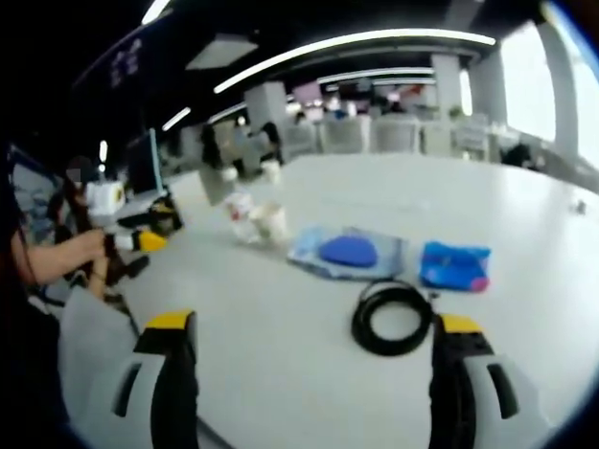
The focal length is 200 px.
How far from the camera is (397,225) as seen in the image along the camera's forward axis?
415 millimetres

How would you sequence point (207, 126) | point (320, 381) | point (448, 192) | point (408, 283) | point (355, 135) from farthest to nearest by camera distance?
point (207, 126) → point (355, 135) → point (448, 192) → point (408, 283) → point (320, 381)

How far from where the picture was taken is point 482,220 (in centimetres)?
34.3

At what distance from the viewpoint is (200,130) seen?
5.29 metres

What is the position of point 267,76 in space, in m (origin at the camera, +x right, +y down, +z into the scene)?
(-0.967, -4.257, 4.673)

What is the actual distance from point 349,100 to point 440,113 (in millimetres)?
3110

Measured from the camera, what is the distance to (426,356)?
6.73 inches

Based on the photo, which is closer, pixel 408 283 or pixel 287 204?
pixel 408 283

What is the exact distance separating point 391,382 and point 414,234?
0.30 metres

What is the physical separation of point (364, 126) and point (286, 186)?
189.3 cm

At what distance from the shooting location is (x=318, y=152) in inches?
118.89

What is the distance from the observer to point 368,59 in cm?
396.0

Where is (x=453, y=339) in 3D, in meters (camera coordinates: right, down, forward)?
(0.070, 0.053, 0.062)

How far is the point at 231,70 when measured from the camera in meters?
3.63

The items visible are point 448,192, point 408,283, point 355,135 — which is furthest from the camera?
point 355,135

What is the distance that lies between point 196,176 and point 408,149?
2095 millimetres

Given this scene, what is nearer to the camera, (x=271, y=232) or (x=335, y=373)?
(x=335, y=373)

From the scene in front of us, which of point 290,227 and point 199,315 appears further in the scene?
point 290,227

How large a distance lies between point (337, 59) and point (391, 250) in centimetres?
612.4

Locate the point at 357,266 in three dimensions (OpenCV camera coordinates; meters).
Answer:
(0.099, 0.072, 0.331)

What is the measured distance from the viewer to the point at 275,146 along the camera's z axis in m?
3.04

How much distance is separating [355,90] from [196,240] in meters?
3.29

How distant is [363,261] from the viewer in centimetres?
33.0
